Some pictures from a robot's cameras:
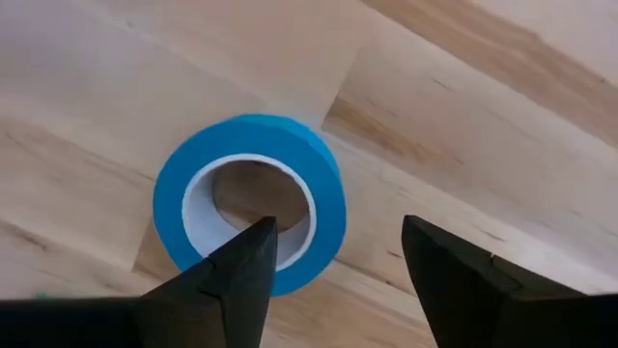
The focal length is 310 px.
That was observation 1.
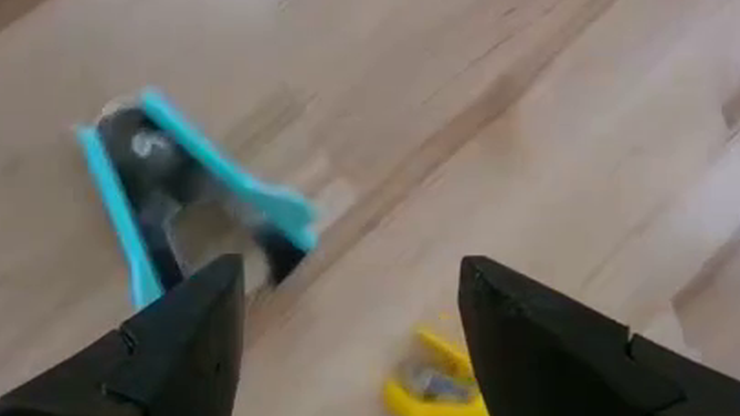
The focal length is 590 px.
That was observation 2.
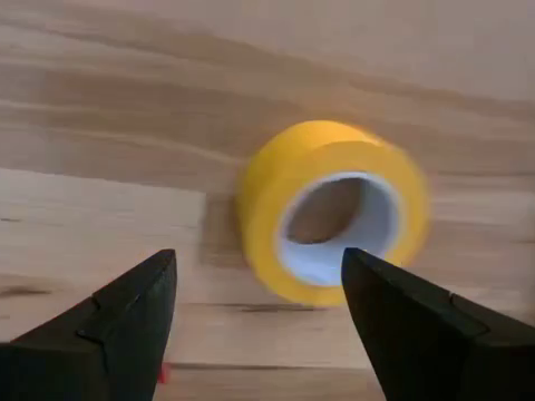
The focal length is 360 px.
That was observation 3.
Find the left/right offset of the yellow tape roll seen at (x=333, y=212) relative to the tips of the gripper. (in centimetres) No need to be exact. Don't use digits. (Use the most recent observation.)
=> Right by three centimetres.
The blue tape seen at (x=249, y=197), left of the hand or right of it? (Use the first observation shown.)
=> Left.
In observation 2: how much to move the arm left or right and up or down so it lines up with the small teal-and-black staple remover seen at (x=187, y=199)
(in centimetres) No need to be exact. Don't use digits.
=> Left by four centimetres / up by zero centimetres.
